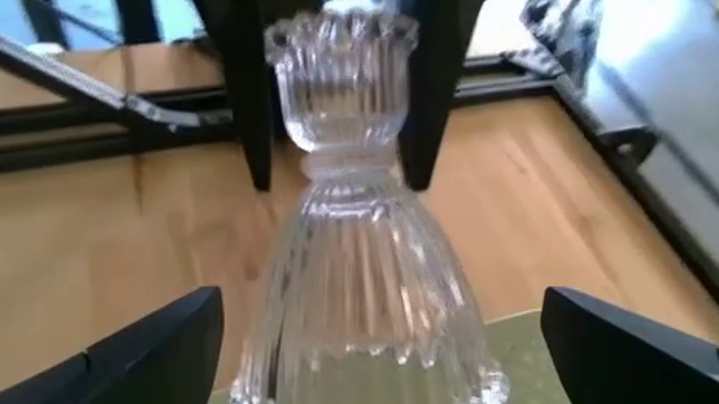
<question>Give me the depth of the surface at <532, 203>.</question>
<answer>565 mm.</answer>
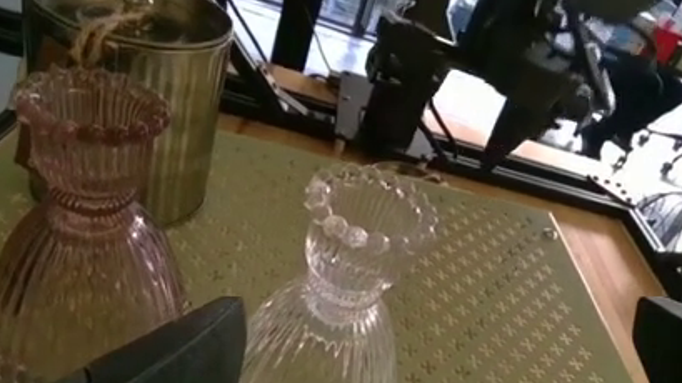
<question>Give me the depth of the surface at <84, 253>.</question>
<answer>177 mm.</answer>
